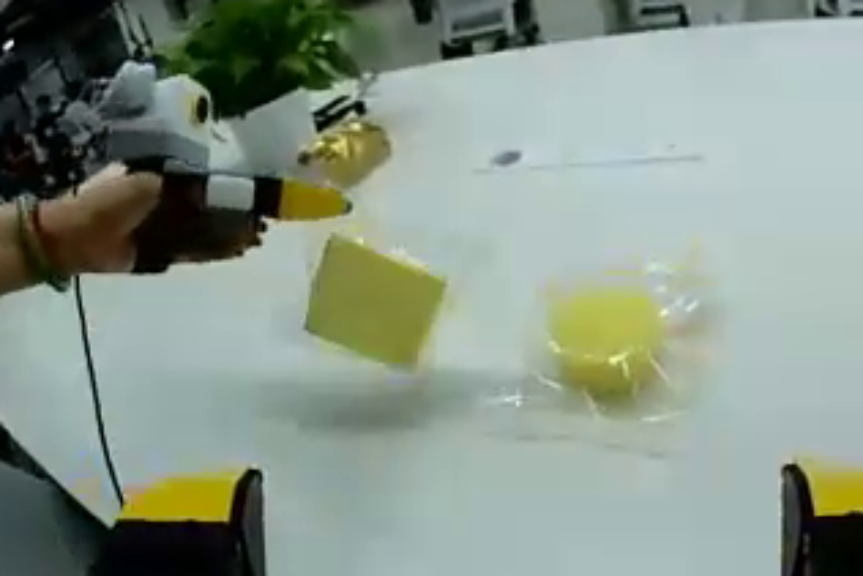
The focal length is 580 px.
1. A pointer held at the round yellow block at 604,328 should indicate the potted plant. Which way in the image does it aim horizontally, right or left?
left
2. If the potted plant were pushed sideways toward the image's middle, would it go left or right?
right
3. Would the potted plant have a smaller row number than the round yellow block at 604,328 in an image array where row 0 is the top?
yes
